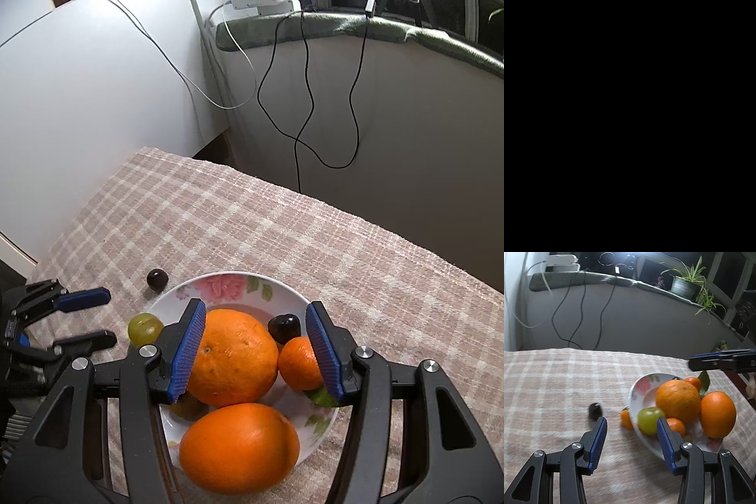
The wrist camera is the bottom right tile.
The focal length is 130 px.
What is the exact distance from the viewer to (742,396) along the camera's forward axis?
0.359 meters

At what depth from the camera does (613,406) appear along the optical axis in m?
0.206

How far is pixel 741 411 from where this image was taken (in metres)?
0.287

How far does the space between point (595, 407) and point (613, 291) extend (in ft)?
1.525

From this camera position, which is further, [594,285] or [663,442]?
[594,285]

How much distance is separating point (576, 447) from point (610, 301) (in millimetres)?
529

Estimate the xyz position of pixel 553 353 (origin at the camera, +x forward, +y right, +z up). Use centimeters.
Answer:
(25.8, -17.1, 5.6)

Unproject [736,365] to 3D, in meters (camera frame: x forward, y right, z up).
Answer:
(0.103, 0.108, 0.015)

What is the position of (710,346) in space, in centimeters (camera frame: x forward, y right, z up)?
(80.9, 57.1, 23.4)

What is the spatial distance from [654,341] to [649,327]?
0.305ft

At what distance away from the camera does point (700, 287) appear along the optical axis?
508mm

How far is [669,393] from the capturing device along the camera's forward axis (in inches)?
6.96

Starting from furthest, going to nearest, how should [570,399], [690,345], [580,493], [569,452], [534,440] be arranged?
[690,345], [570,399], [534,440], [569,452], [580,493]

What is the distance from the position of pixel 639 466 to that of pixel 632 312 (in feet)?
1.814

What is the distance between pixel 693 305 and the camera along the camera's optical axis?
1.845ft

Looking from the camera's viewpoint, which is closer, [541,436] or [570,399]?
[541,436]

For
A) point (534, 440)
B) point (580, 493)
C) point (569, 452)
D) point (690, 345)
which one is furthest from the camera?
point (690, 345)

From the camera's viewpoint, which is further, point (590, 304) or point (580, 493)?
point (590, 304)

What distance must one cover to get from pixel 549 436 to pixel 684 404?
7.23 inches

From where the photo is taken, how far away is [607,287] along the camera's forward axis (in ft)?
1.384

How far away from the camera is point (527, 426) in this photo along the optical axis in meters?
0.133

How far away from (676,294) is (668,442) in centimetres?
71.1

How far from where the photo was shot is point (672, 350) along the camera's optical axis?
0.739 meters
